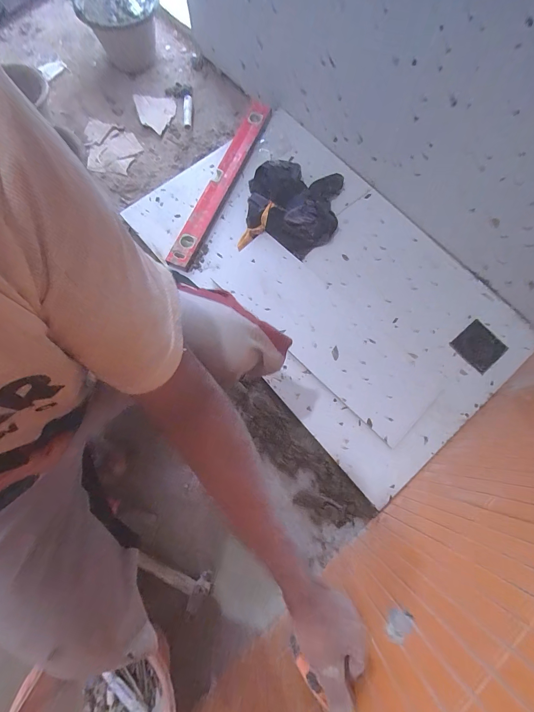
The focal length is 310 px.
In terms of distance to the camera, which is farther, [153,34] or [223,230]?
[153,34]

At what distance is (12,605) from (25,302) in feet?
1.366

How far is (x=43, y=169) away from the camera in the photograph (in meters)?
0.160

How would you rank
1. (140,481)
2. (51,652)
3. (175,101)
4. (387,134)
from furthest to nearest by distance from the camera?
(175,101) > (387,134) > (140,481) > (51,652)

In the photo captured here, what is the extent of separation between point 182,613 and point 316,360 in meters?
0.594

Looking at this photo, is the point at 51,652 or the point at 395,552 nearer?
the point at 51,652

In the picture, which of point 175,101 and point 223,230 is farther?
point 175,101

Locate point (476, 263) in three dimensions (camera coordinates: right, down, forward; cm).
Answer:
(54.0, -23.9, 81.0)

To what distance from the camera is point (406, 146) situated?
744 millimetres

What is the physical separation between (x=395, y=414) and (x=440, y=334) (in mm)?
238

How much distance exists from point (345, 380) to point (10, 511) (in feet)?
2.085

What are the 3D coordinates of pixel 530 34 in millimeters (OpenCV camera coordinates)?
(413, -505, 493)

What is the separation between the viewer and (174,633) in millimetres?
626

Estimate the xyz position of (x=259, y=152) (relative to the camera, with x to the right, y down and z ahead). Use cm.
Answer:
(-2.2, -60.7, 93.8)

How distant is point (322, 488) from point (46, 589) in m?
0.500

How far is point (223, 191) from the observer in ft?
2.845

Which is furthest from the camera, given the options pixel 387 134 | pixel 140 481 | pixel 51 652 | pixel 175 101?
pixel 175 101

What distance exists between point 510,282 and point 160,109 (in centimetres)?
119.5

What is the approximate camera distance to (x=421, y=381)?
0.753 metres

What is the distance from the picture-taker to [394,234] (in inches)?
33.45

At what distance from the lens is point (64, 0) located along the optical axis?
119.4cm

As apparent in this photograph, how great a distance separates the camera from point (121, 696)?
0.571 meters

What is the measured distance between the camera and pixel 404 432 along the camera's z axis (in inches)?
28.39
